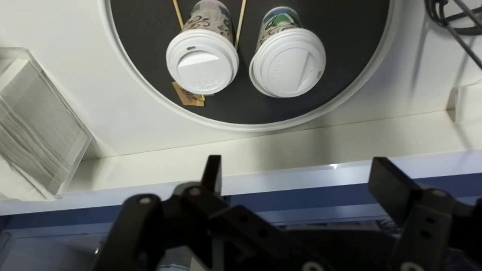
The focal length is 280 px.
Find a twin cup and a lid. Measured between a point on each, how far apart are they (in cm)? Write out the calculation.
Twin cup: pixel (288, 61), depth ≈ 33.0 cm
Lid: pixel (201, 55), depth ≈ 33.0 cm
Offset across the image ≈ 10.4 cm
Depth offset = 33.0 − 33.0 = 0.0 cm
Distance = √(offset across the image² + depth offset²) = √(10.4² + 0.0²) = 10.4 cm
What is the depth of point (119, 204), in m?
0.802
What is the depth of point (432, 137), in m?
0.563
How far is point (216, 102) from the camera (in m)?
0.560
